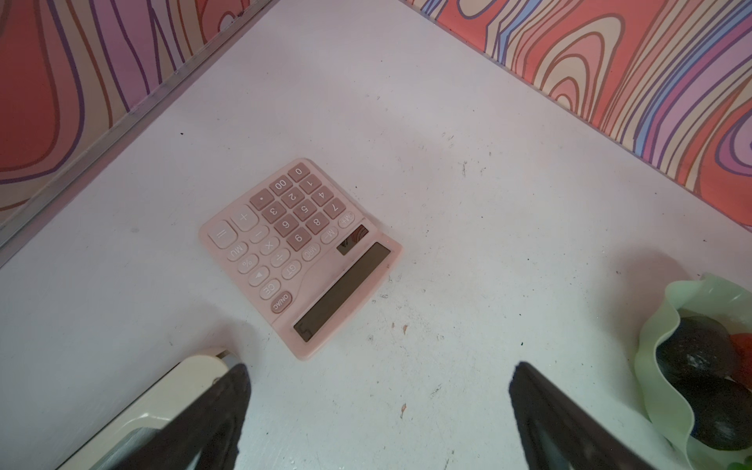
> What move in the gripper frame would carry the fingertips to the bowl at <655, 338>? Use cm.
28.6 to the right, then 12.5 down, then 13.0 forward
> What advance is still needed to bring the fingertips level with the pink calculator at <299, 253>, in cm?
13.6
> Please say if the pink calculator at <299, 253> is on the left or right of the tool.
left
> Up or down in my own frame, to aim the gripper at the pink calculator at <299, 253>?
down
